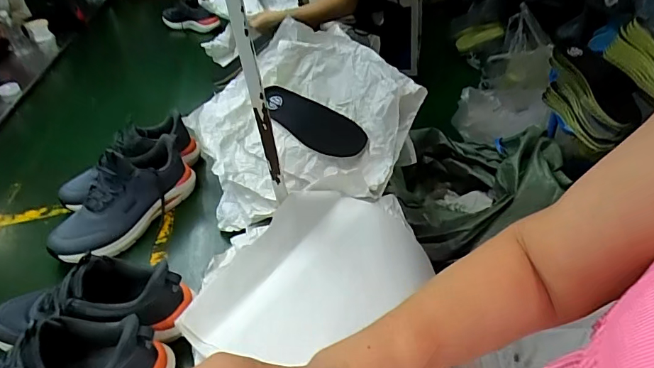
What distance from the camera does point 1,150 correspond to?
1393 millimetres

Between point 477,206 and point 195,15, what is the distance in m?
1.365

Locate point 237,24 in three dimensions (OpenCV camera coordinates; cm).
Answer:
(-12.6, -22.3, 60.0)

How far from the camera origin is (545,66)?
6.473ft

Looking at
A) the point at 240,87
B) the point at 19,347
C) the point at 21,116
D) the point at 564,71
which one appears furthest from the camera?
the point at 21,116

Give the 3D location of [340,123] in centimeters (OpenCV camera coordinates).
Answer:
(2.8, -12.3, 87.2)

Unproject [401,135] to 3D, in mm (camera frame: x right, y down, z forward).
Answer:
(141, -92, 815)

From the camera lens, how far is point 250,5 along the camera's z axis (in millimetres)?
1413

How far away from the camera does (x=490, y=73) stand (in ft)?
7.762

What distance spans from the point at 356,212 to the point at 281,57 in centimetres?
40.0

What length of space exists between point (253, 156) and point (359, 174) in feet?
0.770

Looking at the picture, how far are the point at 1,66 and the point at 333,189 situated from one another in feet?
6.341

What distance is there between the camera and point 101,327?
61.3 cm

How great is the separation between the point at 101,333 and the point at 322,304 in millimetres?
325

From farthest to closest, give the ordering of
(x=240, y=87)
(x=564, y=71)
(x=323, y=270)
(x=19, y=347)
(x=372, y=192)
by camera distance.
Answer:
1. (x=564, y=71)
2. (x=240, y=87)
3. (x=372, y=192)
4. (x=323, y=270)
5. (x=19, y=347)

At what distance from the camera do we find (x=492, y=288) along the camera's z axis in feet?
0.990

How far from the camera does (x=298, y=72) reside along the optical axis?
0.926 metres

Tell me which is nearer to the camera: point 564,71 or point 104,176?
point 104,176

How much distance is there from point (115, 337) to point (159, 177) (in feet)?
1.218

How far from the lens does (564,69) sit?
4.249 ft

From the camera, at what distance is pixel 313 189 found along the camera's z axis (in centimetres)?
81.6

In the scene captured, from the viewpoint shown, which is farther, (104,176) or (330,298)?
(104,176)

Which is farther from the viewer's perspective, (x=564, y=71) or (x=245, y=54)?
(x=564, y=71)
